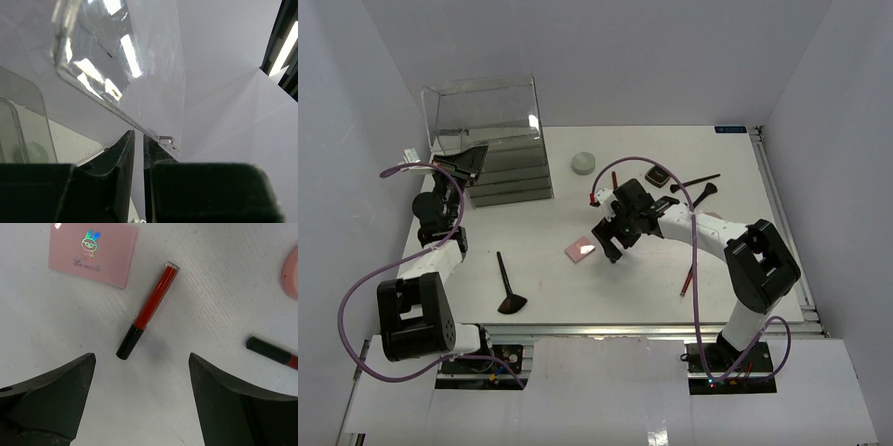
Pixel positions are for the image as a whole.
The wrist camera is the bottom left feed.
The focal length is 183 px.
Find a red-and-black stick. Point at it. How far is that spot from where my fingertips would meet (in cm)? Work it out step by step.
Where the fingertips would meet: at (141, 357), depth ≈ 14.9 cm
Red-and-black stick: at (149, 311), depth ≈ 17.0 cm
Forward = object depth - fingertip depth = 17.0 - 14.9 = 2.1 cm
Right of the fingertips ≈ 0.6 cm
Down from the fingertips ≈ -4.0 cm
Total distance = √(forward² + right² + down²) = √(2.1² + 0.6² + (-4.0)²) = 4.6 cm
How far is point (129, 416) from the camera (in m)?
0.224
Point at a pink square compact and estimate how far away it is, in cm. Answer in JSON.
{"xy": [93, 253], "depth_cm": 16.0}
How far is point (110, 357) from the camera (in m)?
0.201
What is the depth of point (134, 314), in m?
0.182
